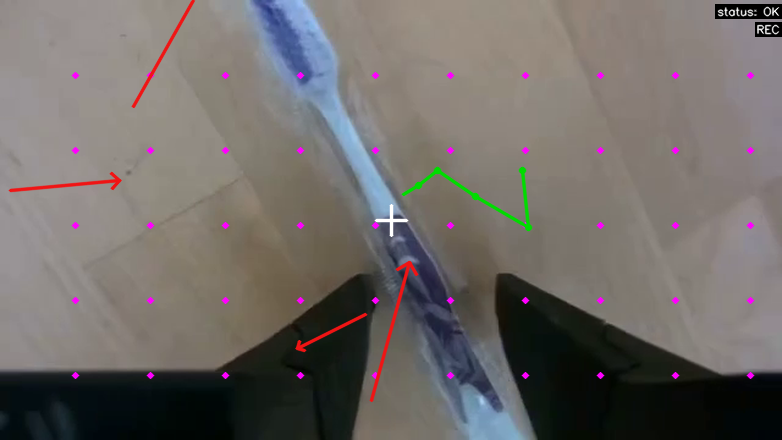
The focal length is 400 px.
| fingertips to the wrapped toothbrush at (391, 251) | 1.1 cm to the left / 1.0 cm up / 0.2 cm forward. |
